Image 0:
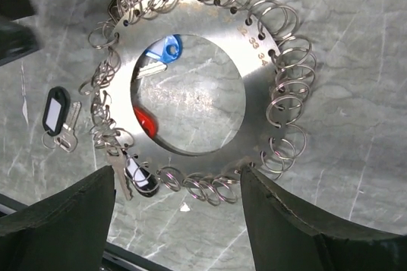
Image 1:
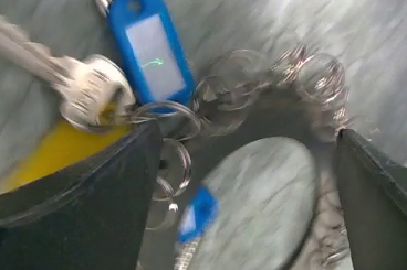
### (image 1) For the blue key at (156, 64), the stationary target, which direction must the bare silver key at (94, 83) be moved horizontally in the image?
Right

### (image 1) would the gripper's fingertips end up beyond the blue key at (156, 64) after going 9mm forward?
No

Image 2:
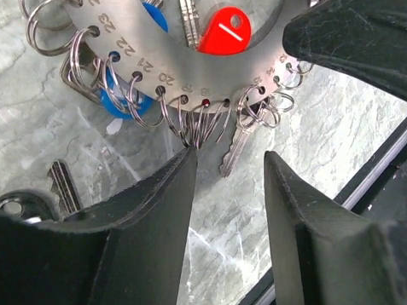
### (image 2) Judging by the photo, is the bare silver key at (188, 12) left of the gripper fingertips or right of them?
Left

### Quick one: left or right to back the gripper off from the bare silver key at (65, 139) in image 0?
Right

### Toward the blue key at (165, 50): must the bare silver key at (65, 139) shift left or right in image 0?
Right

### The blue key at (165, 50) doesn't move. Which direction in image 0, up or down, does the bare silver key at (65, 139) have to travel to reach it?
Up

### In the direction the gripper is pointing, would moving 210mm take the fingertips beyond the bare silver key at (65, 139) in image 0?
Yes

